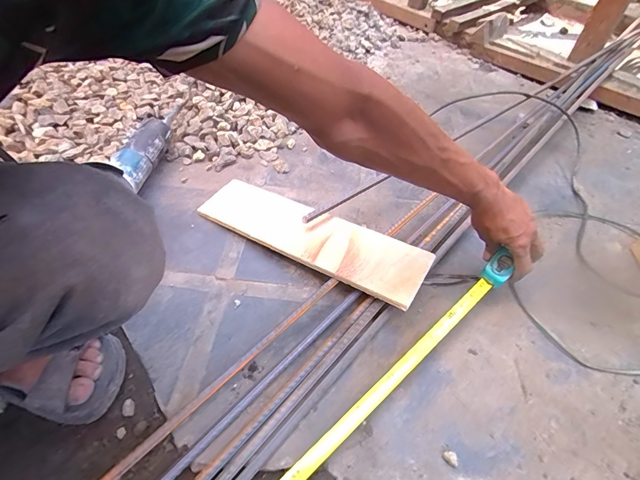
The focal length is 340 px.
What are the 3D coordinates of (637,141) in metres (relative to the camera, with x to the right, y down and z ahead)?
(0.780, -0.242, 0.844)

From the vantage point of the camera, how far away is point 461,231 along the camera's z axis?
1.942 ft

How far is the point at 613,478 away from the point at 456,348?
8.14 inches

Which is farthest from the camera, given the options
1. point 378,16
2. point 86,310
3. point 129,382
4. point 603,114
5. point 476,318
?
point 378,16

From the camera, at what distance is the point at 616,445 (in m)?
0.413

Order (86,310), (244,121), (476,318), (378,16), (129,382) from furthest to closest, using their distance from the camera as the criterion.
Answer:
(378,16) → (244,121) → (476,318) → (129,382) → (86,310)

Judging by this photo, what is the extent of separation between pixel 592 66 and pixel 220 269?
105.4 centimetres

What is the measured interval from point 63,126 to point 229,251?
50.4 centimetres

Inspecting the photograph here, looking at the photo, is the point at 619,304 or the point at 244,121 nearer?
the point at 619,304

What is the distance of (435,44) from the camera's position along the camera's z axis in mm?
1166

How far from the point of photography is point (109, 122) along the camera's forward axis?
75.1 centimetres

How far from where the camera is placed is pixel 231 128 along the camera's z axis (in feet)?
2.565

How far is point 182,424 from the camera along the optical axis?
1.370 feet

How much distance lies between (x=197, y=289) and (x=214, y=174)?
27.8 cm

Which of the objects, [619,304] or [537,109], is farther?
[537,109]

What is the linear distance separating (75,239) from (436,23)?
4.402 ft

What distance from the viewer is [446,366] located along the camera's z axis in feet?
1.541

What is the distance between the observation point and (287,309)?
1.713ft

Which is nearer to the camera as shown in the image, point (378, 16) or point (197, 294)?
point (197, 294)

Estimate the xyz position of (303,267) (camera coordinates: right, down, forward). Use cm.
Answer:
(-2.6, 4.5, 56.7)

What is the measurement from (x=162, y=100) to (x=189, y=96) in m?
0.062

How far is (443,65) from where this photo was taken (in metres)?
1.086

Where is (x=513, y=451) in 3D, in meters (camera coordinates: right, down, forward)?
(0.230, 0.251, 0.408)
